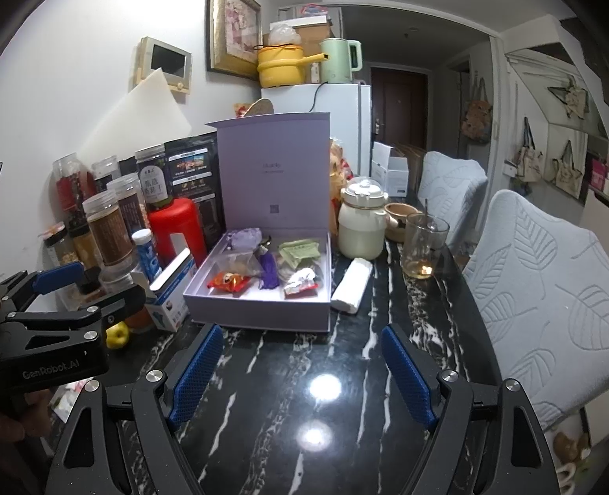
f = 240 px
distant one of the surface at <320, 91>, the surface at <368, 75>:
The surface at <368, 75>.
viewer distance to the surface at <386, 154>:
81cm.
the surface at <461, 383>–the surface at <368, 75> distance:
413cm.
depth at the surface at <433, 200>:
76cm.
